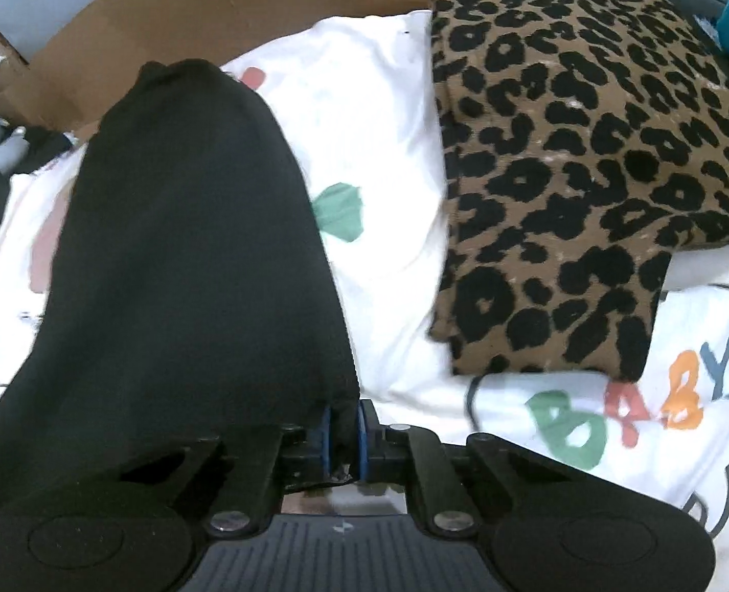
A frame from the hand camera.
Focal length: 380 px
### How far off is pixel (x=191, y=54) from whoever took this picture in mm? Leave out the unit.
444

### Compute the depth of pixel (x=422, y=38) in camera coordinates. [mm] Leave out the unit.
271

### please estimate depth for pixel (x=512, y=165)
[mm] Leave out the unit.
161

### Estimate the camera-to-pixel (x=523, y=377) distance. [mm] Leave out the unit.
145

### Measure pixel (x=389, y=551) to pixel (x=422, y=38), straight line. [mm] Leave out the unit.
347

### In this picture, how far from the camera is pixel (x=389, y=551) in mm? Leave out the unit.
46

